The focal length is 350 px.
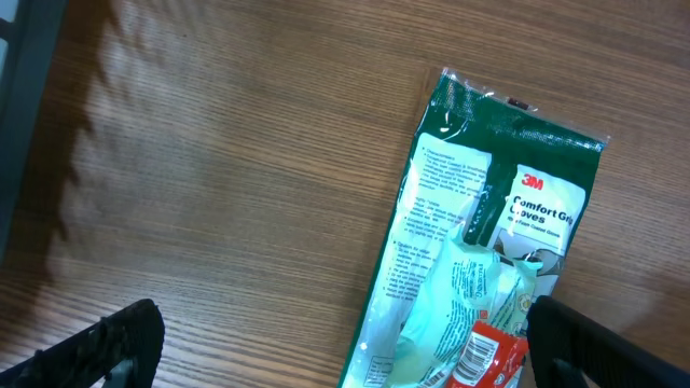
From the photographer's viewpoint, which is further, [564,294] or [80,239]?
[564,294]

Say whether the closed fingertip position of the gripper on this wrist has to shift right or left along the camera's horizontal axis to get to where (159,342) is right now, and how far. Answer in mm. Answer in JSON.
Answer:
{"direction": "left", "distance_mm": 49}

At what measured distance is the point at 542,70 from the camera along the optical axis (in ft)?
0.838

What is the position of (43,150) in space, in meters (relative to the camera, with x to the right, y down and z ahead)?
(-0.206, -0.031, 0.236)

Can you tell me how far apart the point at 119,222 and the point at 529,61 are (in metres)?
0.315

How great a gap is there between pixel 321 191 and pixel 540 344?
17.9 cm

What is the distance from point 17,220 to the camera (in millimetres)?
237

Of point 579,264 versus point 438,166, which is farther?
point 579,264

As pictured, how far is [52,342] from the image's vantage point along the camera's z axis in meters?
0.241

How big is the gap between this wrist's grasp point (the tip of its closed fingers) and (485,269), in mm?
145

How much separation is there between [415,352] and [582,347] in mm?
160

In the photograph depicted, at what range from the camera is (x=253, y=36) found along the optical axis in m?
0.242

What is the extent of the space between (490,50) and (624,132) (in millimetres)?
121

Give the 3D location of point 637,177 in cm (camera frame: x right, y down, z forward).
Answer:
(22.2, -1.4, 26.3)

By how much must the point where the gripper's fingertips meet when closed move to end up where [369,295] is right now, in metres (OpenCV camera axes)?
(0.017, 0.035, 0.144)

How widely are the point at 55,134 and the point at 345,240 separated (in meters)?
0.212

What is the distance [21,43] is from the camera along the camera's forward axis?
0.694 ft

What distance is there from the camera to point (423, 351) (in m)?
0.215

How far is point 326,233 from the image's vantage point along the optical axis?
0.818ft

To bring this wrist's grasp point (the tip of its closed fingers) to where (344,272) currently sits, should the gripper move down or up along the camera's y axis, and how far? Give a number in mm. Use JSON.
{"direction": "down", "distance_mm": 22}

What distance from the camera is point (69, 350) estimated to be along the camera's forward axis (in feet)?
0.214

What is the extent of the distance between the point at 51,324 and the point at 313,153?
21.8 centimetres

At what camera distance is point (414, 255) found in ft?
0.781

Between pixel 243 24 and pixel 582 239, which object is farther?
pixel 582 239

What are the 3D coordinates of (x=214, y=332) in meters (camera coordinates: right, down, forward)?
(-0.094, 0.098, 0.248)
